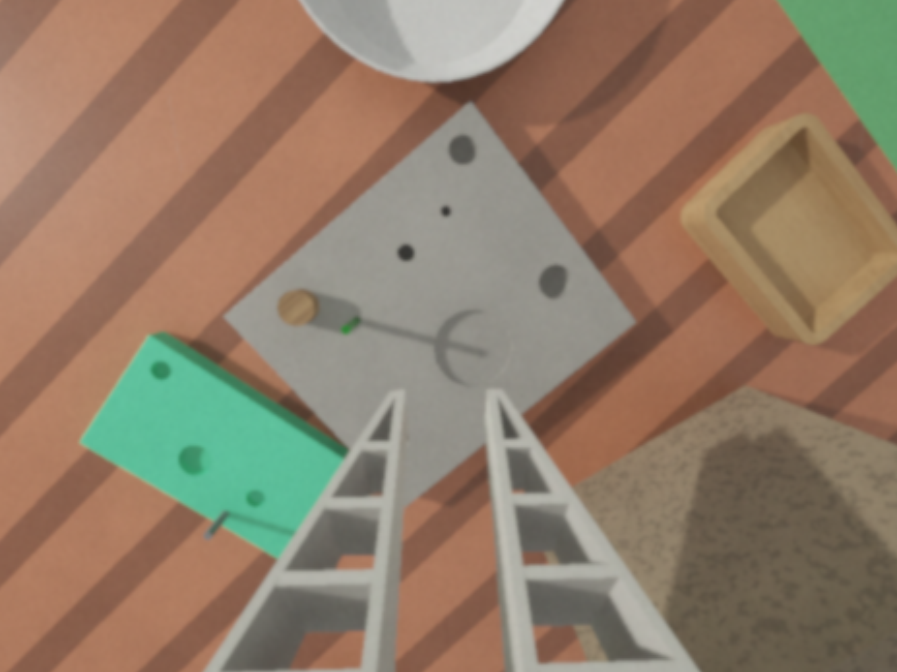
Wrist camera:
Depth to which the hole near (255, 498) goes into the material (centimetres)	0.5
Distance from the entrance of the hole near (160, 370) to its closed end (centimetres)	0.5
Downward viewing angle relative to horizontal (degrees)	80
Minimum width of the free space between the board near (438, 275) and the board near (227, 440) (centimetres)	0.5
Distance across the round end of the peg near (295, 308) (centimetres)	1.7
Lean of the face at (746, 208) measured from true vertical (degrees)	90
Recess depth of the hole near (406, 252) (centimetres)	1.1
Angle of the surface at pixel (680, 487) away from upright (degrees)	0
